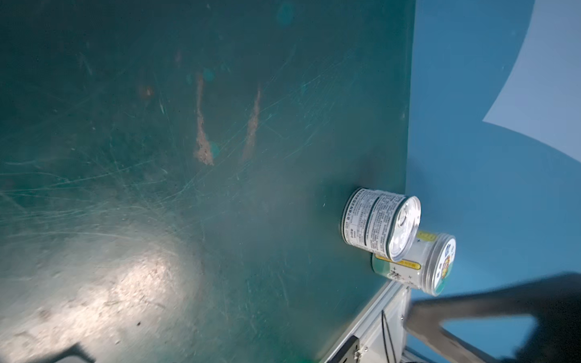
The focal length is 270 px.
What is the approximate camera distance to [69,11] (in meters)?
0.124

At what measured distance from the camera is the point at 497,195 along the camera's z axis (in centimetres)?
42.2

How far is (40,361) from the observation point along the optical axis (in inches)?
5.15

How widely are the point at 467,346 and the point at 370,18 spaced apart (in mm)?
282

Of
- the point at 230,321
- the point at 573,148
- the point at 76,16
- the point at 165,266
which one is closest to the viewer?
the point at 76,16

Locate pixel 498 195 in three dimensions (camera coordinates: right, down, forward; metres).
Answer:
(0.283, 0.021, 0.421)

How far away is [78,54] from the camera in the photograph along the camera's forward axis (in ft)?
0.422

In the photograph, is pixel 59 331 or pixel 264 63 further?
pixel 264 63

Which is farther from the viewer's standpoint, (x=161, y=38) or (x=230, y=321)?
(x=230, y=321)

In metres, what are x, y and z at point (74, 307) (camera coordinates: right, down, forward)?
(-0.130, 0.070, 0.140)

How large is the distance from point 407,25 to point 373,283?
13.50 inches

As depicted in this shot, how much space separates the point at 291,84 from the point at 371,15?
0.420 feet

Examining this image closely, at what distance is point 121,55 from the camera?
14.3 cm

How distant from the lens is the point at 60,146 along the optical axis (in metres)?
0.127

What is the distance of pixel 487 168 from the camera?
0.414 metres

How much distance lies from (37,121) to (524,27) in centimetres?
45.1

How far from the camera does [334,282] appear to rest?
36.4 centimetres

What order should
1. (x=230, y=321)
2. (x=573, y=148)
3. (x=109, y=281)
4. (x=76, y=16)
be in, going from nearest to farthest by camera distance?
1. (x=76, y=16)
2. (x=109, y=281)
3. (x=230, y=321)
4. (x=573, y=148)

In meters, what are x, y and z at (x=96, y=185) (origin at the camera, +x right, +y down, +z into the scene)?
(-0.111, 0.002, 0.141)

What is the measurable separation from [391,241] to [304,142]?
145 millimetres

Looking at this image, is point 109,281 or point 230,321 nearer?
point 109,281

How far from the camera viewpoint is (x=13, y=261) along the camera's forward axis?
11.7 centimetres

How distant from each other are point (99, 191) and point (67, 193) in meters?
0.015
